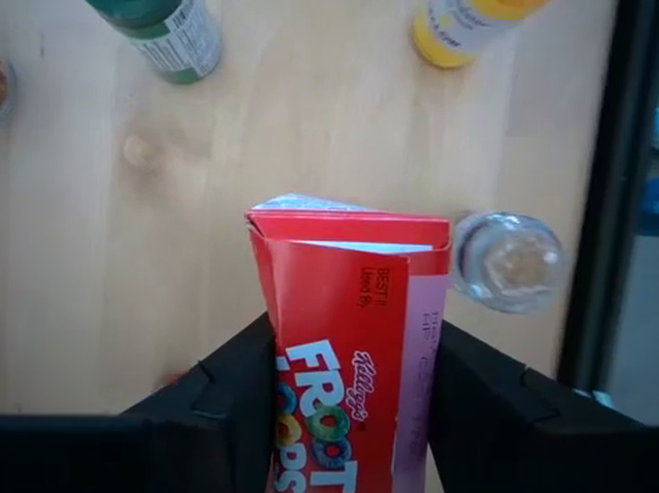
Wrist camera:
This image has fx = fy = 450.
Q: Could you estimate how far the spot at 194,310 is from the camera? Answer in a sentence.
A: Relative to the camera, the spot at 194,310 sits at a depth of 21.9 cm.
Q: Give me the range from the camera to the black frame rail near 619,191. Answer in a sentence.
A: Seen from the camera, the black frame rail near 619,191 lies at a depth of 23.7 cm.
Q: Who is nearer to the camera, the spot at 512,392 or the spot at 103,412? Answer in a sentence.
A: Checking the spot at 512,392 against the spot at 103,412, the one with less depth is the spot at 512,392.
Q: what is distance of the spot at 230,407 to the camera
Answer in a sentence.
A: Relative to the camera, the spot at 230,407 sits at a depth of 6.0 cm.
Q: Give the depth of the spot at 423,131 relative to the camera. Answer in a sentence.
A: The spot at 423,131 is at a depth of 22.3 cm.
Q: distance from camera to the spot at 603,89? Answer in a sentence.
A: The spot at 603,89 appears at a camera distance of 23.5 cm.
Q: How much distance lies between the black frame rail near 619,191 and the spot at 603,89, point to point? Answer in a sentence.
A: Measured in 3D, the distance from the black frame rail near 619,191 to the spot at 603,89 is 5.3 cm.
